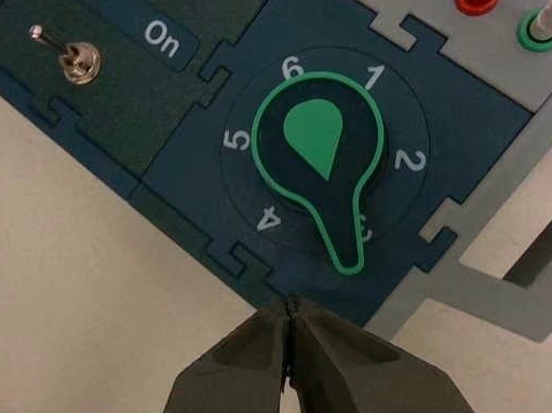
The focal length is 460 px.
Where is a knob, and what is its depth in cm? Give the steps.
Pixel: (320, 159)
Endpoints: (253, 159), (369, 178)
Apparent size = sqrt((369 - 253)**2 + (178 - 159)**2) = 118 px
Real size ~ 3.6 cm
Distance from the camera = focal length * real size / apparent size = 460 * 3.6 / 118 = 14.0 cm
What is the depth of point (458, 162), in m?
0.151
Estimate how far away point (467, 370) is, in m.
0.234
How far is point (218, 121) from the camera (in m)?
0.170
